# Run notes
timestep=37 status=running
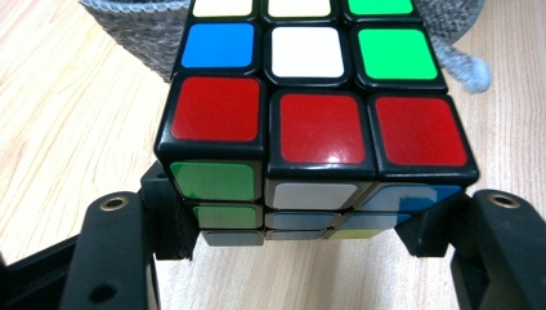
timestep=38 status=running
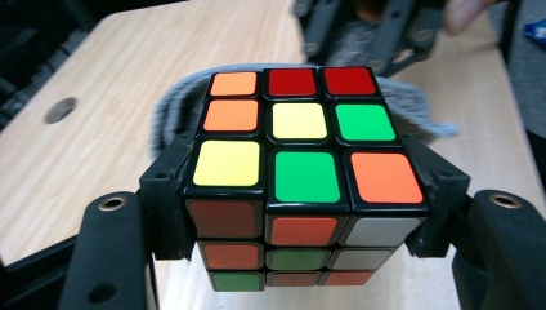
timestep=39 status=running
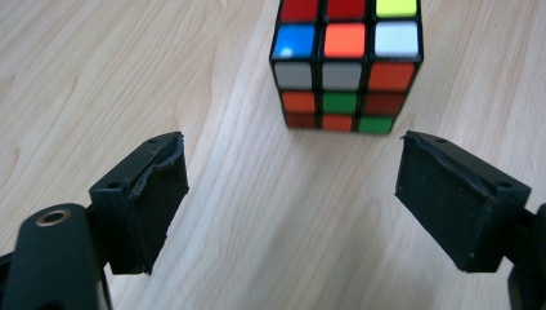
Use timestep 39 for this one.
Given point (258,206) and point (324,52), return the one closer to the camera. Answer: Point (324,52) is closer.
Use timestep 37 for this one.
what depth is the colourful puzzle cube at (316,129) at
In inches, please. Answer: It's 2.4 inches away.
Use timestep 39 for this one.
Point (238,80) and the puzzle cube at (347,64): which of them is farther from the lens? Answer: Point (238,80), it's more distant.
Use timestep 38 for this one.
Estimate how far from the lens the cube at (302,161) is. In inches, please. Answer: I'd estimate 3.1 inches.
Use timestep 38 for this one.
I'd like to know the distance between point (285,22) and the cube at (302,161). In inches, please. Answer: They're about 13.2 inches apart.
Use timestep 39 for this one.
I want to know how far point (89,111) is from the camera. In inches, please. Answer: Roughly 7.6 inches.
